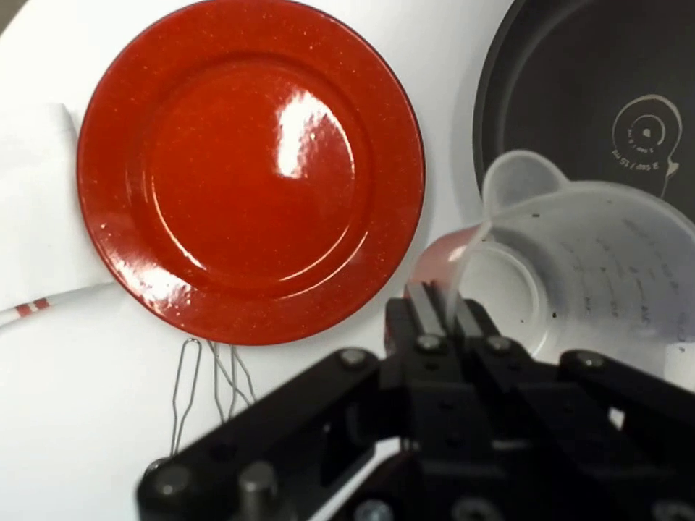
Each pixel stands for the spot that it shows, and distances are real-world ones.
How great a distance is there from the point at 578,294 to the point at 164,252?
0.312 meters

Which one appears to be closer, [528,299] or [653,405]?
[653,405]

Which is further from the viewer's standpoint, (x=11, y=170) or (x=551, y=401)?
(x=11, y=170)

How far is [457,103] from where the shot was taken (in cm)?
42.5

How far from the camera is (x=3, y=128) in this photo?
39.7 cm

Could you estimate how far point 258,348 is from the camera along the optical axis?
442 millimetres

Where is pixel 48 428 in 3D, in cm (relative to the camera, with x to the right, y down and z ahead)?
(-25.3, 14.2, 44.3)

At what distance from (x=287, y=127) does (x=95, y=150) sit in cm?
14.6

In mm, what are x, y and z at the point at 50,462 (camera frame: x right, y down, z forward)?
(-254, 172, 446)

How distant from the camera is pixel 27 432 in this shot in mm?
442

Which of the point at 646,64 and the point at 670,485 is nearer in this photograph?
the point at 670,485

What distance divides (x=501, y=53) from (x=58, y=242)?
0.362 m

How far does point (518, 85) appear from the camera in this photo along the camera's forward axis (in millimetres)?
418

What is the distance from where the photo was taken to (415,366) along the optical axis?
0.121 m

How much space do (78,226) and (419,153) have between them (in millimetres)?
268

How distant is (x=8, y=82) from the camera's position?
0.409 m

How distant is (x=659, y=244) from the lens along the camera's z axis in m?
0.181

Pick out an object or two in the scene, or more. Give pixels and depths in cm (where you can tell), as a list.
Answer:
- worktop (50, 412): 44.1 cm
- pan (585, 80): 42.8 cm
- transparent jar (621, 289)
